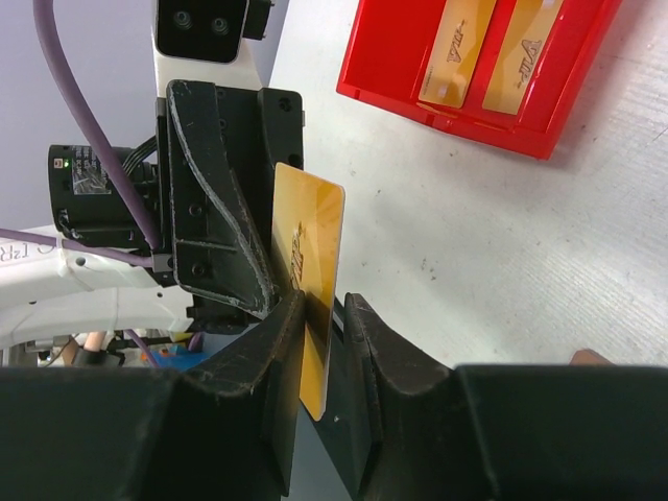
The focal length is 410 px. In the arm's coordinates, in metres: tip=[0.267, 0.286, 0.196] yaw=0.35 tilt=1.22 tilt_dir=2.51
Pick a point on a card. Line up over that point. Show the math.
Card: pixel (307, 227)
Where the gripper would land: (587, 284)
Error right in the image: about 0.005 m, ignoring height (the point only appears left of the landing spot because of the viewpoint)
Error up in the image: about 0.026 m
Image right, in the arm's axes = (cos(yaw), sin(yaw)) = (cos(0.35), sin(0.35)) = (0.939, 0.343)
Image up, in the arm's axes = (-sin(yaw), cos(yaw)) = (-0.343, 0.939)
Move = error right * image right + error up * image up = 0.005 * (0.939, 0.343) + 0.026 * (-0.343, 0.939) = (-0.004, 0.026) m
Goal = tip + move = (0.267, 0.286) + (-0.004, 0.026) = (0.263, 0.312) m
Length of the move = sqrt((-0.004)^2 + 0.026^2) = 0.026 m
Lined up to begin with (within 0.02 m)? 0.026 >= 0.02, so no
